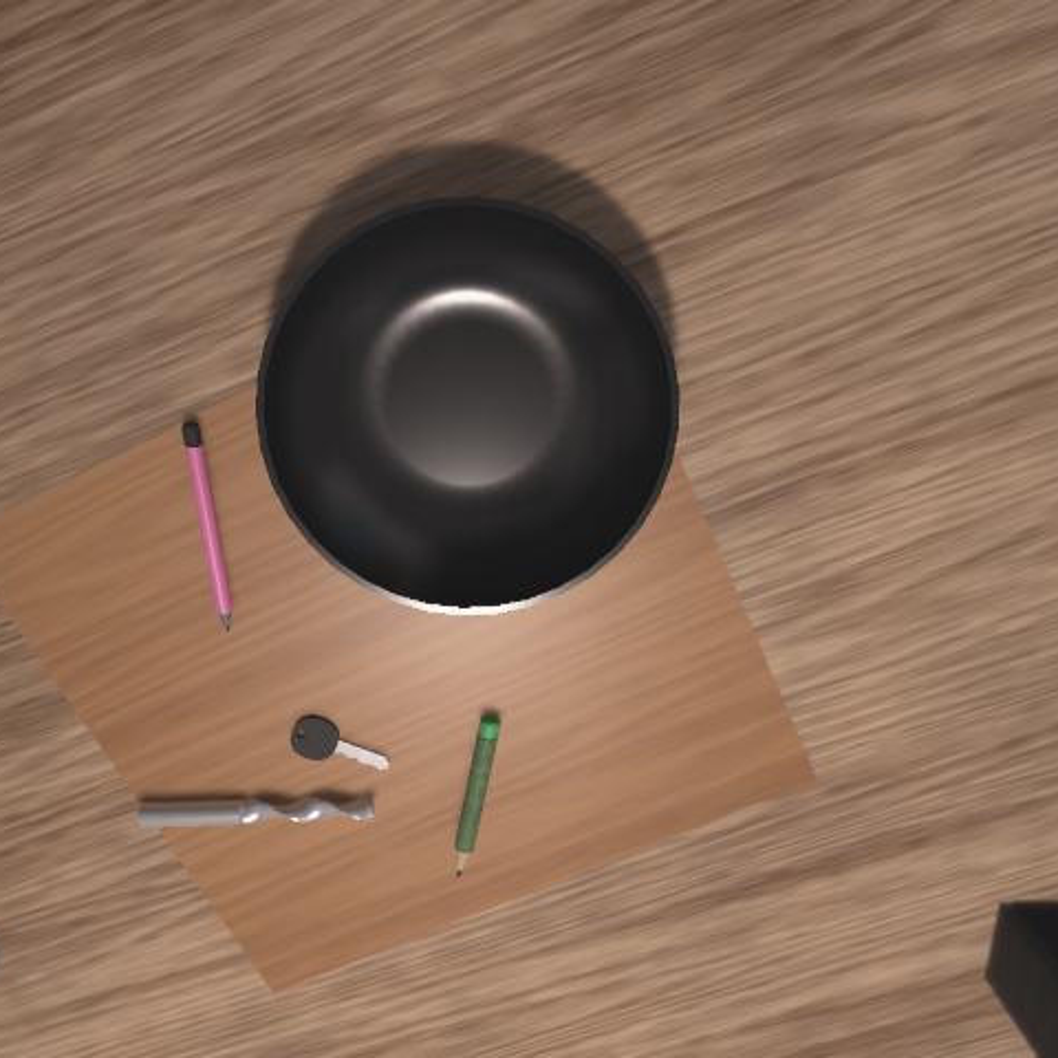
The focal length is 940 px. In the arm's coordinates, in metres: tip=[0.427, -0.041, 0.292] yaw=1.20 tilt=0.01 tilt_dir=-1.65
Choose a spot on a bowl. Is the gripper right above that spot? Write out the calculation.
Bowl: at (468, 406)
Where the gripper would land: (487, 392)
Offset right in the image: about -0.007 m
Offset up in the image: about -0.006 m
Image right, in the arm's axes = (cos(yaw), sin(yaw)) = (cos(1.20), sin(1.20)) = (0.362, 0.932)
Image up, in the arm's axes = (-sin(yaw), cos(yaw)) = (-0.932, 0.362)
Move = offset right * image right + offset up * image up = -0.007 * (0.362, 0.932) + (-0.006) * (-0.932, 0.362) = (0.003, -0.009) m
Target = tip + move = (0.427, -0.041) + (0.003, -0.009) = (0.430, -0.050) m
Length of the move = sqrt(0.003^2 + (-0.009)^2) = 0.009 m
Lined up (within 0.02 m)? 0.009 < 0.02, so yes
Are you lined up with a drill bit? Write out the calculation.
Drill bit: at (247, 812)
Where the gripper would land: (487, 392)
Offset right in the image: about -0.112 m
Offset up in the image: about -0.196 m
Image right, in the arm's axes = (cos(yaw), sin(yaw)) = (cos(1.20), sin(1.20)) = (0.362, 0.932)
Image up, in the arm's axes = (-sin(yaw), cos(yaw)) = (-0.932, 0.362)
Move = offset right * image right + offset up * image up = -0.112 * (0.362, 0.932) + (-0.196) * (-0.932, 0.362) = (0.142, -0.175) m
Target = tip + move = (0.427, -0.041) + (0.142, -0.175) = (0.569, -0.216) m
Length of the move = sqrt(0.142^2 + (-0.175)^2) = 0.225 m
Lined up (within 0.02 m)? 0.225 >= 0.02, so no
